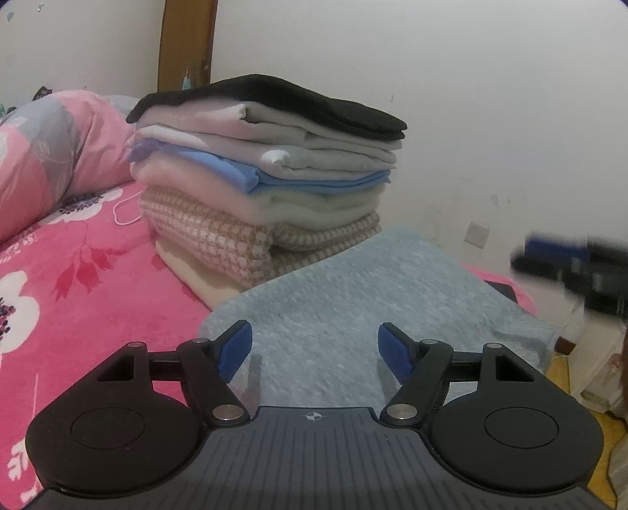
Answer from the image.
the surface at (438, 50) observed depth: 32.9in
farthest of the surface at (216, 392) and the surface at (466, 218): The surface at (466, 218)
farther object (the surface at (517, 82) | the surface at (431, 182)): The surface at (431, 182)
the surface at (544, 234) depth estimate: 34.4in
the surface at (351, 47) depth: 40.4in
